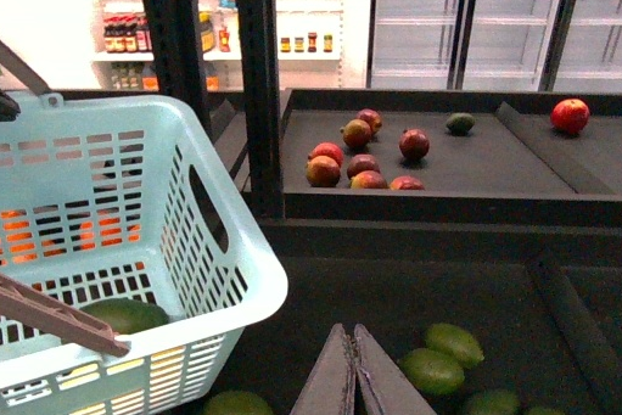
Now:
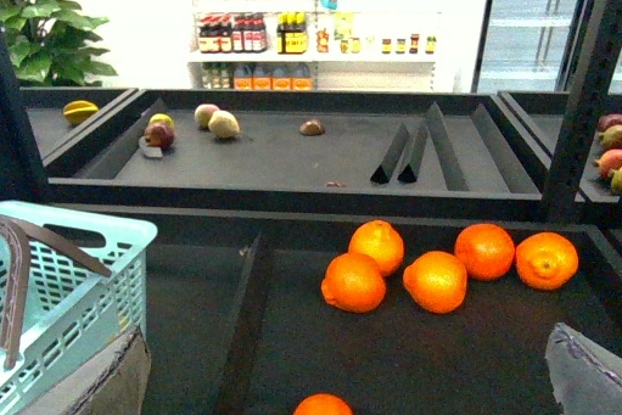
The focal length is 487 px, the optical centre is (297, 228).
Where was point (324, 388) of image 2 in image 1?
hidden
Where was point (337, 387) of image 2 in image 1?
hidden
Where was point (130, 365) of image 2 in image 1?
on the gripper
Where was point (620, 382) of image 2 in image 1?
on the gripper
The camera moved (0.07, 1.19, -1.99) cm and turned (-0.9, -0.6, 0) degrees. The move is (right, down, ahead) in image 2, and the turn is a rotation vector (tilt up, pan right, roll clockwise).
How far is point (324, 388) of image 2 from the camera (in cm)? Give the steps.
Match in image 1: hidden, so can't triangulate
Depth by eye ~ 63.6 cm
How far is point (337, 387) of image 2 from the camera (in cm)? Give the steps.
Match in image 1: hidden, so can't triangulate
Depth by eye ~ 63.7 cm
